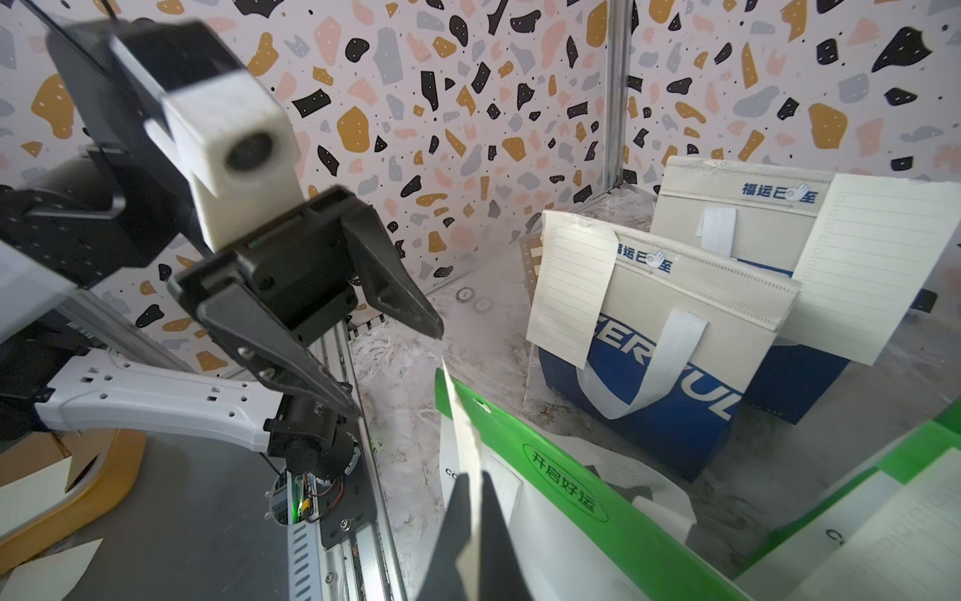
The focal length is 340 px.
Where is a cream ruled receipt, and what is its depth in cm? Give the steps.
Position in the image: (578, 241)
Edge pixels: (562, 358), (582, 217)
Span in pixels = sqrt((582 - 562)^2 + (358 - 217)^2) = 142 px
Actual span ≈ 13.6 cm
Depth = focal length * actual span / span in pixels = 340 * 13.6 / 142 = 32.6 cm
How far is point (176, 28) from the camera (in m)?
0.109
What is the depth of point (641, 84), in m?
0.678
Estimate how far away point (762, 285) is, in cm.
22.1
